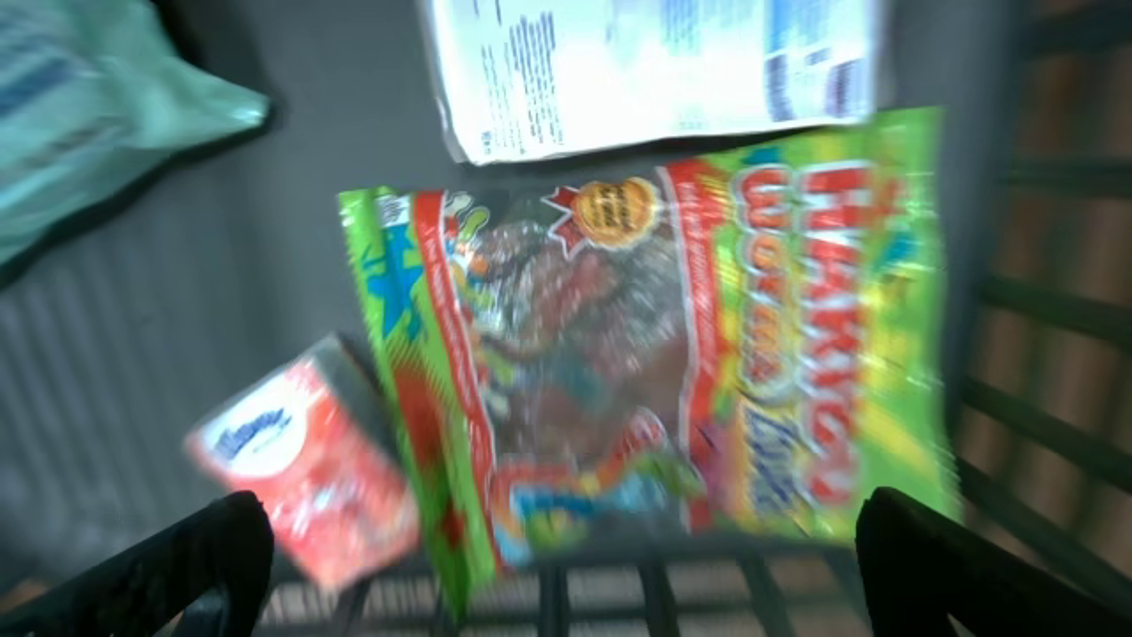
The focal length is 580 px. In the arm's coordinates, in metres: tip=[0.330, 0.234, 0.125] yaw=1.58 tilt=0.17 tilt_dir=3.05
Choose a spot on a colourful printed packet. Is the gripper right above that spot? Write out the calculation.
Colourful printed packet: pixel (655, 335)
Going straight down, the gripper lands at: (561, 353)
Gap right in the picture ≈ 0.028 m
Gap up in the picture ≈ 0.007 m
Picture right, in the arm's axes = (cos(yaw), sin(yaw)) = (cos(1.58), sin(1.58)) = (-0.009, 1.000)
Picture up, in the arm's axes = (-sin(yaw), cos(yaw)) = (-1.000, -0.009)
Move = gap right × picture right + gap up × picture up = 0.028 × (-0.009, 1.000) + 0.007 × (-1.000, -0.009) = (-0.007, 0.028) m
Target = tip + move = (0.330, 0.234) + (-0.007, 0.028) = (0.323, 0.262) m
Length of the move = √((-0.007)² + 0.028²) = 0.029 m
Lined up (within 0.02 m)? 0.029 ≥ 0.02, so no
